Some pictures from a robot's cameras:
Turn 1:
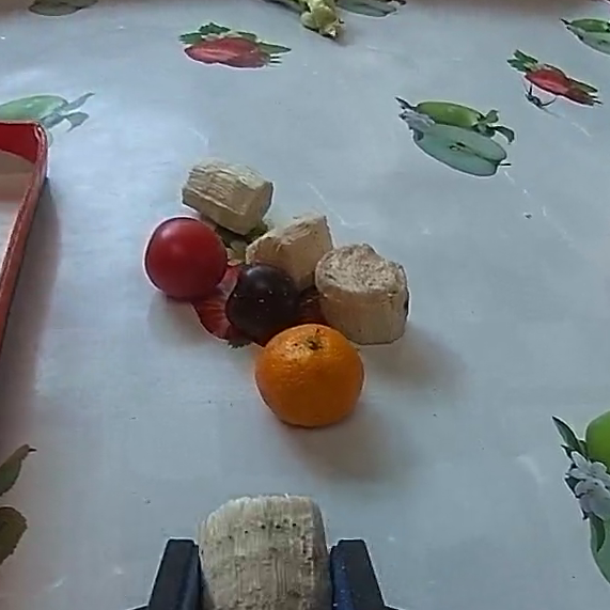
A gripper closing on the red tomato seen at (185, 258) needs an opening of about 33mm.
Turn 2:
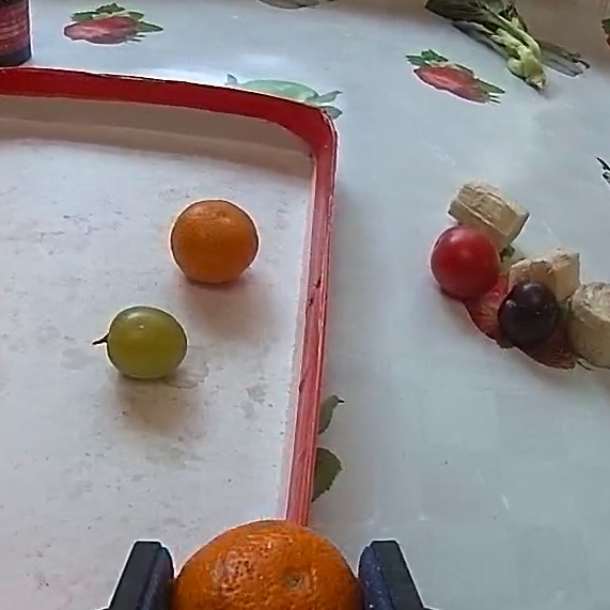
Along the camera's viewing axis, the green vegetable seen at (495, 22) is 517mm out.
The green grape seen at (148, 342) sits 221mm from the camera.
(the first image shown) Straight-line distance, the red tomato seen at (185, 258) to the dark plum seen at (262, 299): 35mm.
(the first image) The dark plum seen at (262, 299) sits 237mm from the camera.
